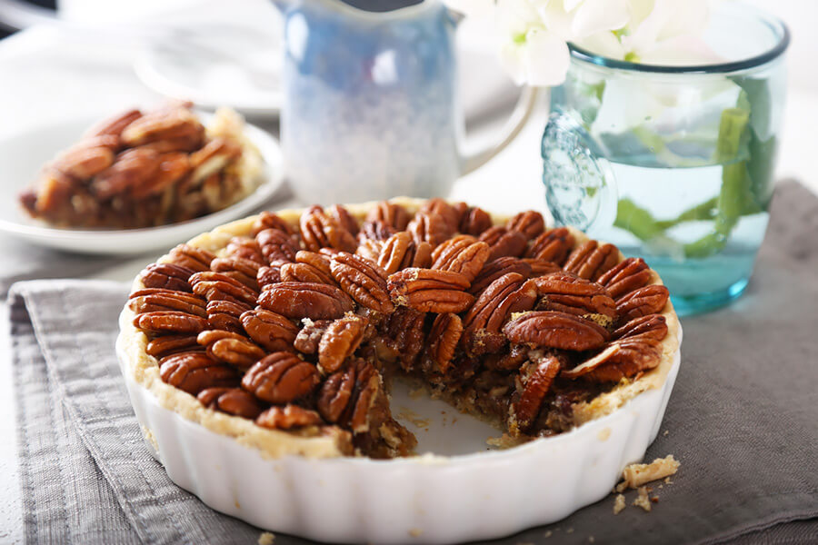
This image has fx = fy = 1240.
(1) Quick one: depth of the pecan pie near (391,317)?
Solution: 16.9 inches
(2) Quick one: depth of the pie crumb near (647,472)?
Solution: 15.4 inches
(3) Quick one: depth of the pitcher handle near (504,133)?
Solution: 21.4 inches
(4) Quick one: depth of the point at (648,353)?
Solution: 15.3 inches
